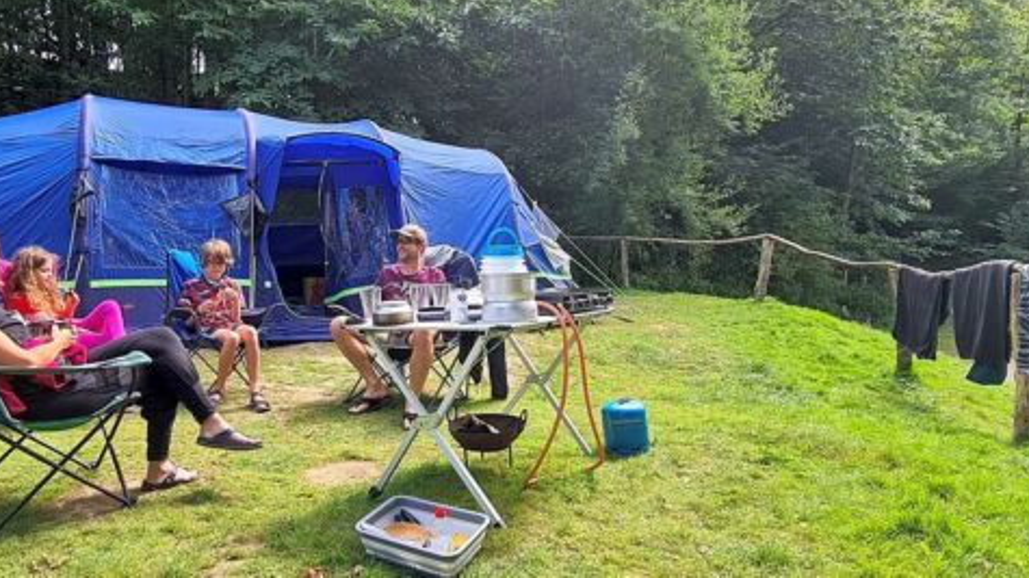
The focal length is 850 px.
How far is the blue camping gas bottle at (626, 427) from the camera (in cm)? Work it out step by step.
Edge pixels: (625, 397), (625, 458)
Physical span ≈ 22.5 cm
Span in the image = 458 - 397 = 61 px
Distance from the camera = focal length * physical span / span in the image = 850 * 22.5 / 61 = 313.5 cm
